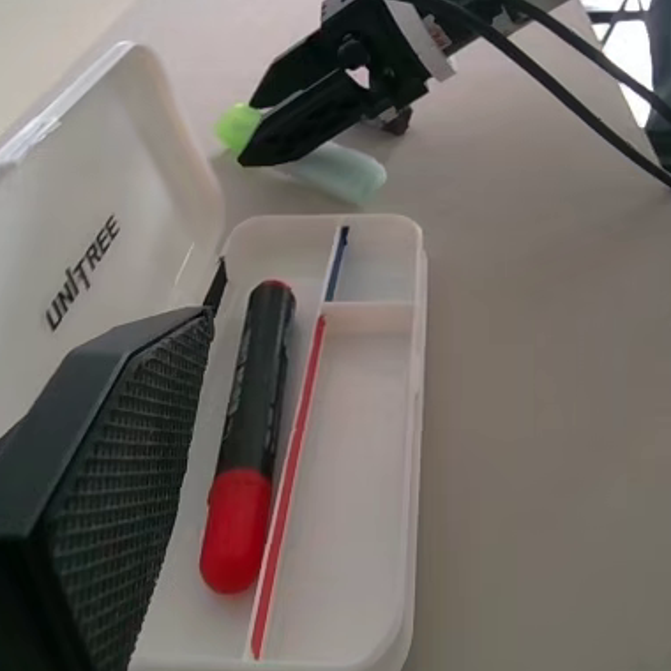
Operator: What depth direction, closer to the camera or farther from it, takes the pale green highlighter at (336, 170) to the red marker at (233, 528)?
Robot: closer
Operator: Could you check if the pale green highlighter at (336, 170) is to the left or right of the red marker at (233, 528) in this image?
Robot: right
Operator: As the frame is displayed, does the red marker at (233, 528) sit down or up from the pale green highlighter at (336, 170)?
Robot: down
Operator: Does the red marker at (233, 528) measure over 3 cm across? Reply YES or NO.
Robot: NO
